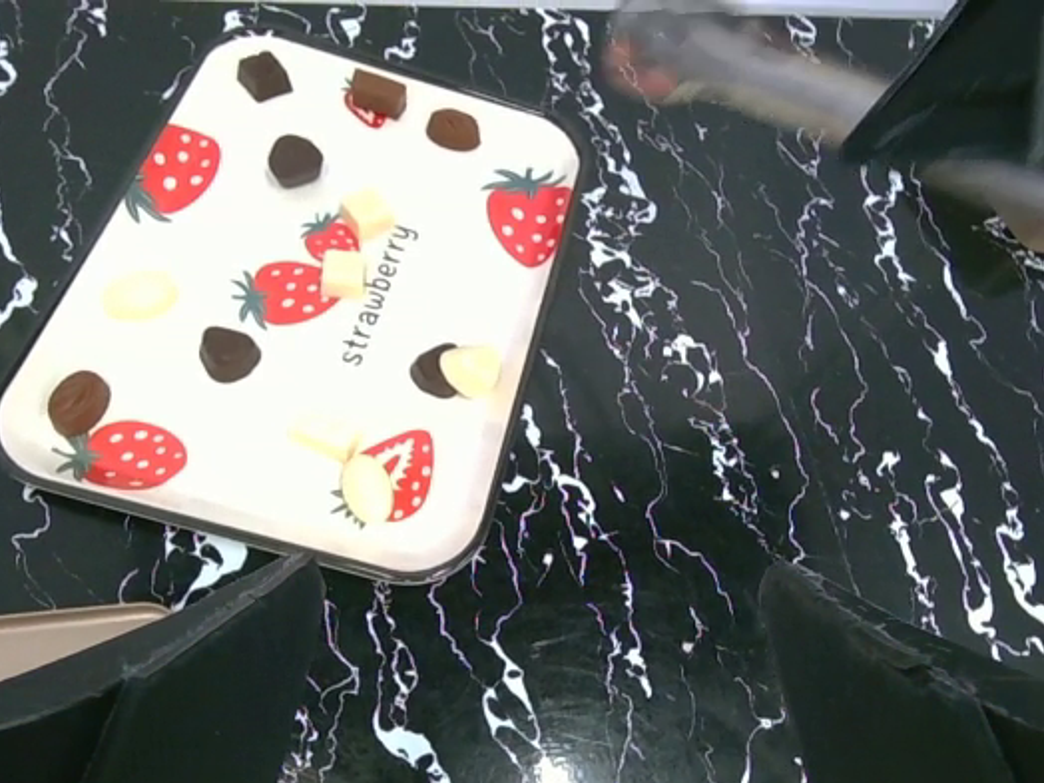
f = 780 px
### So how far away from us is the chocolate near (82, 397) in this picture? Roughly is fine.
403 mm or so.

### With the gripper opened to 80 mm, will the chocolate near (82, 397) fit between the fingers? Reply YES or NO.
YES

